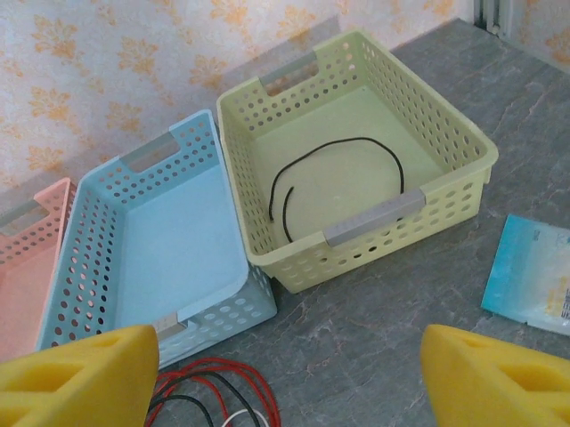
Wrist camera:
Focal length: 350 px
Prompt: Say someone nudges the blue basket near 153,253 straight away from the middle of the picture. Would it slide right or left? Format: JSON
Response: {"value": "left"}

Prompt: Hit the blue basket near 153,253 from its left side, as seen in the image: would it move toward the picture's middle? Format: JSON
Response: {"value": "yes"}

